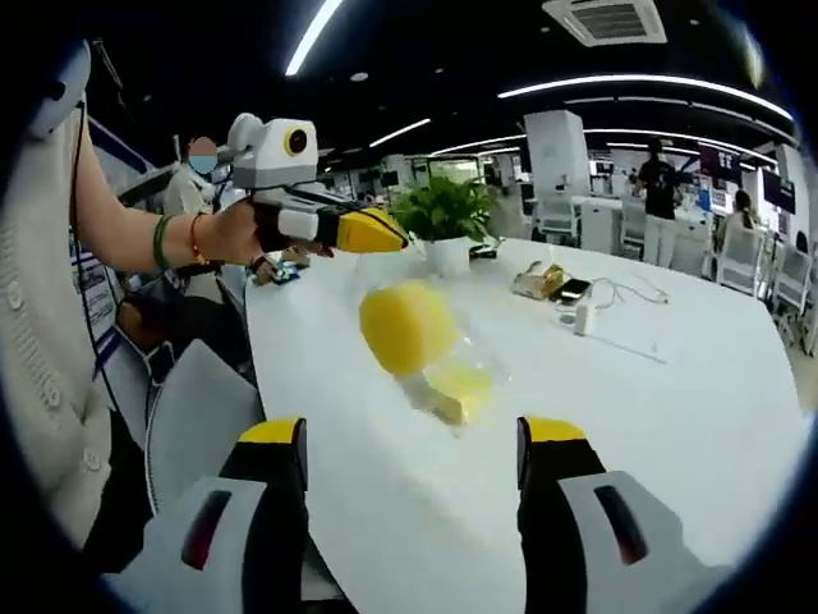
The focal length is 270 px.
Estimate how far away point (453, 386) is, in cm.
36.2
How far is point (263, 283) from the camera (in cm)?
126.9
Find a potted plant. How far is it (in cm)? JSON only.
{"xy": [444, 211], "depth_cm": 73.2}
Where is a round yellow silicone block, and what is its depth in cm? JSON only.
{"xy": [407, 322], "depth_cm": 20.7}
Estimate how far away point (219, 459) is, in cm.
24.2
